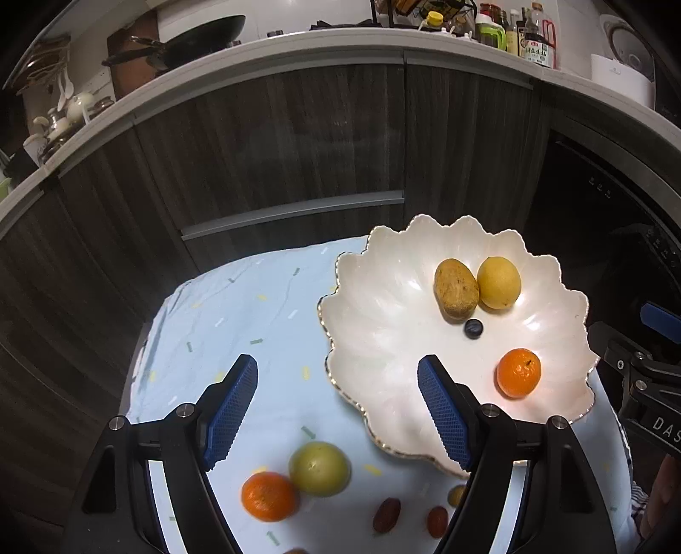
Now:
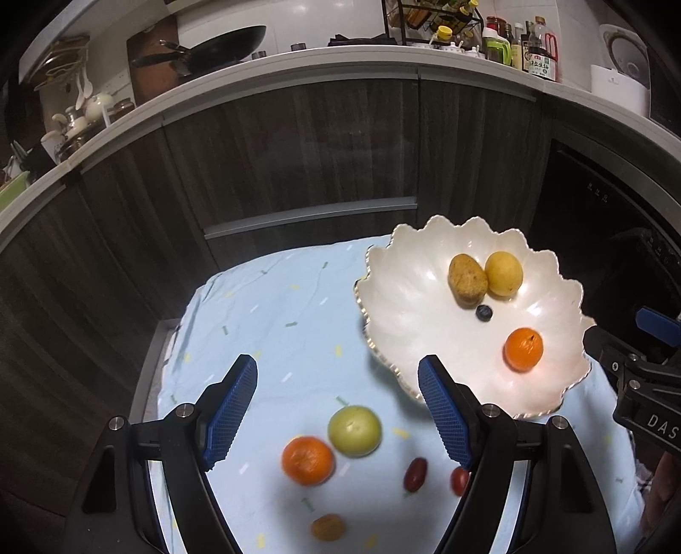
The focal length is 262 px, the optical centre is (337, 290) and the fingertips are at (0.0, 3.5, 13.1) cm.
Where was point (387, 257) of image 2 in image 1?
[363, 264]
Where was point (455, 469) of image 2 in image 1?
[431, 511]
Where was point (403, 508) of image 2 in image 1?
[374, 545]
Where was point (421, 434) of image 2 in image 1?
[392, 472]
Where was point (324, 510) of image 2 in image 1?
[289, 545]
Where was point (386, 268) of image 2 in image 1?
[362, 277]
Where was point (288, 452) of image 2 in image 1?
[247, 489]
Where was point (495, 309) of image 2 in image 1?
[487, 324]
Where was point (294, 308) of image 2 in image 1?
[260, 322]
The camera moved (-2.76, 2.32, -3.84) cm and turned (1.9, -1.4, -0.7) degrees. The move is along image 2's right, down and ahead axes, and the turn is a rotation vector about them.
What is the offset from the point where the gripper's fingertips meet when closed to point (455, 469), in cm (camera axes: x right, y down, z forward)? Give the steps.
Match in image 1: (431, 511)
Lens distortion: too large to triangulate
Estimated depth ≈ 17.4 cm
Right of the camera ≈ 10.4 cm
Down from the camera ≈ 15.9 cm
From the fingertips = (right, down, depth) - fingertips = (10.4, 15.9, 17.4) - (0.0, 3.5, 13.1) = (10.4, 12.4, 4.3) cm
Between the fingers? no
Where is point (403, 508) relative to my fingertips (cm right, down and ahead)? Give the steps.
Match in image 1: (374, 545)
Lens distortion: too large to triangulate
Estimated depth ≈ 16.2 cm
Right of the camera ≈ 5.7 cm
Down from the camera ≈ 18.8 cm
From the fingertips = (right, down, depth) - fingertips = (5.7, 18.8, 16.2) - (0.0, 3.5, 13.1) = (5.7, 15.3, 3.1) cm
Between the fingers? no
